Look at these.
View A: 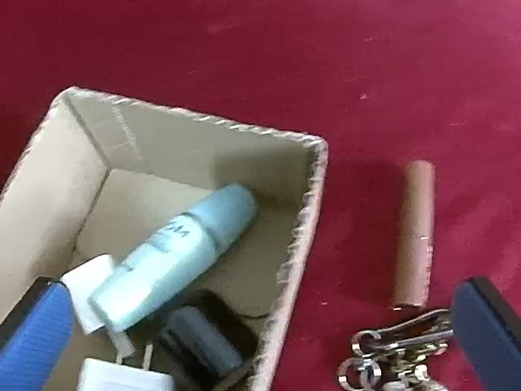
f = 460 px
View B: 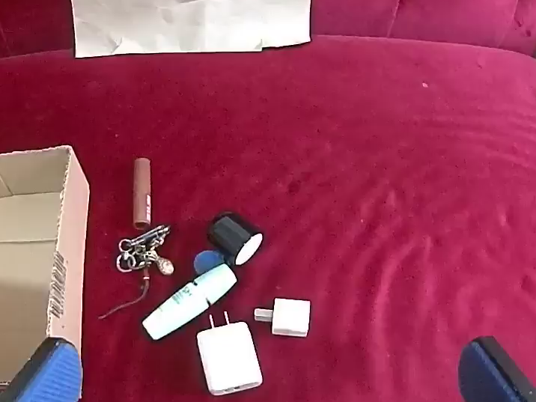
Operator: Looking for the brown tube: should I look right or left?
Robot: left
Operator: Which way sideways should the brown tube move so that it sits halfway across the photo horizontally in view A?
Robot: left
